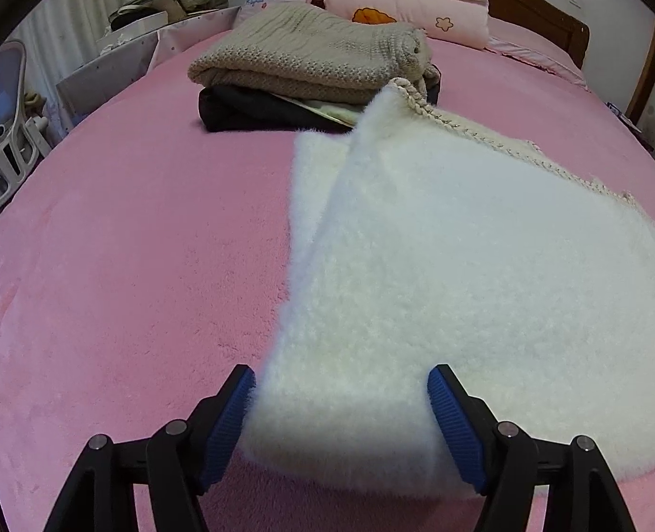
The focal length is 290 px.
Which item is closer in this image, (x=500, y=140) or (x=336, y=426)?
(x=336, y=426)

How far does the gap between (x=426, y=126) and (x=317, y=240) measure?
14.6cm

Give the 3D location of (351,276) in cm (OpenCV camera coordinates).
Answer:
(1.1, 0.5, 13.4)

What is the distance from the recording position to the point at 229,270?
0.490ft

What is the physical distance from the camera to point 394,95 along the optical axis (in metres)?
0.197

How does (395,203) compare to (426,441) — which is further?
(395,203)

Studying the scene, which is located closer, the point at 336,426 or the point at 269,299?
the point at 336,426

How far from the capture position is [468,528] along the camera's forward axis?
7.2cm

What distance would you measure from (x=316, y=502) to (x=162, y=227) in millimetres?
182

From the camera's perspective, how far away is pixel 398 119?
204 millimetres

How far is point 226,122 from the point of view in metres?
0.252

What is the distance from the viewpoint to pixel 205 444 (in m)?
0.063

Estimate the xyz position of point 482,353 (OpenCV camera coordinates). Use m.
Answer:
(0.069, 0.038, 0.113)

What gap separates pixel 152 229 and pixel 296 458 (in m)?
0.167

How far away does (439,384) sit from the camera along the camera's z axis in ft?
0.312

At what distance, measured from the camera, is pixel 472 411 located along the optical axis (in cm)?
7.5

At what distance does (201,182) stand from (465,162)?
19.7 centimetres
